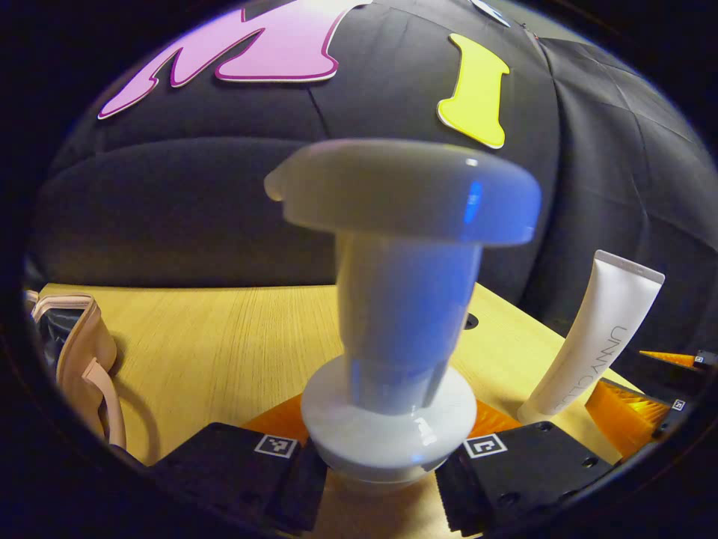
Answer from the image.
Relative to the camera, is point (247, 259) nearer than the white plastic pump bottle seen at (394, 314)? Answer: no
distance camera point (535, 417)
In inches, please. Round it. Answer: 5
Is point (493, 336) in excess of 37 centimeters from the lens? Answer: no
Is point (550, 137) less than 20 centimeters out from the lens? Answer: no
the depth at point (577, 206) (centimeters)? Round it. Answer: 40
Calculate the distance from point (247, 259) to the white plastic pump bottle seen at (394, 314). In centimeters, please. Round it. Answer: 33
